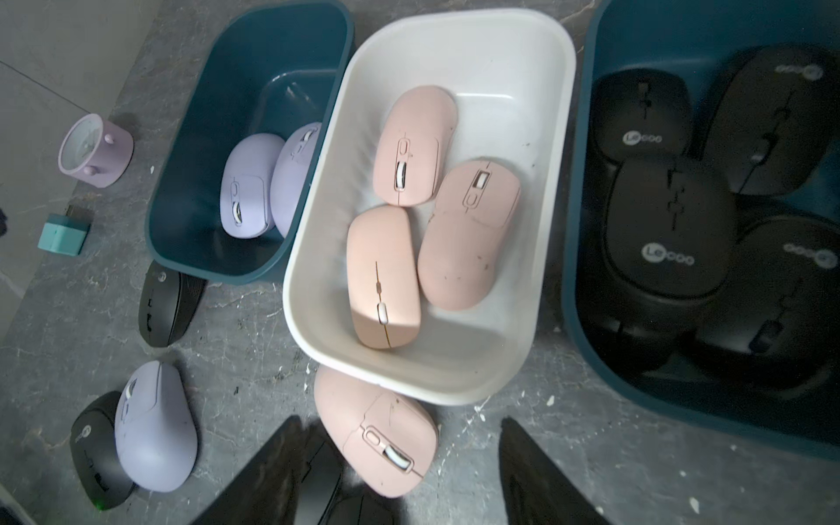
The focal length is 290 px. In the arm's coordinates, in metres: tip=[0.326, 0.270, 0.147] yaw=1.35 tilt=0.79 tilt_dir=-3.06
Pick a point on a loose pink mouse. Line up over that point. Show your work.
Loose pink mouse: at (377, 432)
Spot straight below the gripper: (442, 400)
Offset right in the image ≈ -0.050 m
Offset up in the image ≈ -0.025 m
Image right, in the arm's axes = (cos(yaw), sin(yaw)) = (cos(1.35), sin(1.35)) = (0.219, 0.976)
Image up, in the arm's axes = (-sin(yaw), cos(yaw)) = (-0.976, 0.219)
Move = offset right × image right + offset up × image up = -0.050 × (0.219, 0.976) + (-0.025) × (-0.976, 0.219) = (0.013, -0.054) m
New position = tip + move = (0.326, 0.270) + (0.013, -0.054) = (0.339, 0.216) m
Distance to move = √(0.013² + (-0.054)²) = 0.056 m
Already lined up (within 0.02 m)? 0.056 ≥ 0.02, so no
